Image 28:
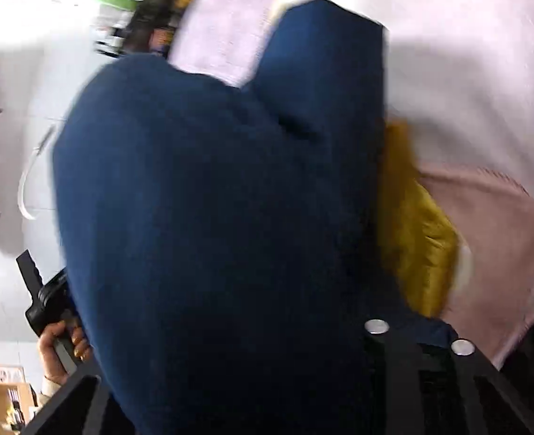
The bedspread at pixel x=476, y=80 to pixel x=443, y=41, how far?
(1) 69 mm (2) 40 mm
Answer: (2) 40 mm
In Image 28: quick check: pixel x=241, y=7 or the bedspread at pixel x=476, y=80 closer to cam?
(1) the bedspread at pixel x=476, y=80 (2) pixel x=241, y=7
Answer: (1) the bedspread at pixel x=476, y=80
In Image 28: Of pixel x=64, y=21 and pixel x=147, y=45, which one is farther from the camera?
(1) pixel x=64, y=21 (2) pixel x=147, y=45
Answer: (1) pixel x=64, y=21
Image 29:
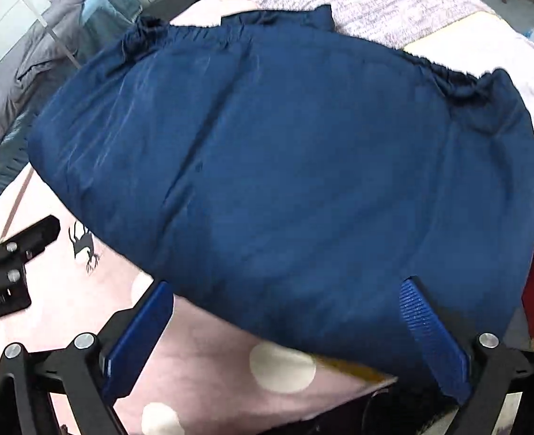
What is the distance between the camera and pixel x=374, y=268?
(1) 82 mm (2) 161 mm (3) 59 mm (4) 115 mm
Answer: (2) 161 mm
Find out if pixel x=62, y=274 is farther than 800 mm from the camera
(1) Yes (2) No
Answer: (2) No
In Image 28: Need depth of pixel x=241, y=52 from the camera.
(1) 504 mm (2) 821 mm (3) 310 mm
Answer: (3) 310 mm
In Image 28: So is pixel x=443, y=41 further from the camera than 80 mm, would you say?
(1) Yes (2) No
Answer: (1) Yes
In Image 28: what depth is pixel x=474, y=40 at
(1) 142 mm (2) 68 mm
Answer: (1) 142 mm
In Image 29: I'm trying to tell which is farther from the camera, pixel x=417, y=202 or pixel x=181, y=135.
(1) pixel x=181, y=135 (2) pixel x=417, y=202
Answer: (1) pixel x=181, y=135
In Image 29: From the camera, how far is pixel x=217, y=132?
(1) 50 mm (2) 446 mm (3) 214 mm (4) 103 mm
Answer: (3) 214 mm
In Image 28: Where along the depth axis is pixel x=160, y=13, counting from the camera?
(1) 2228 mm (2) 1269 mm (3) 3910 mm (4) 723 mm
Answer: (4) 723 mm
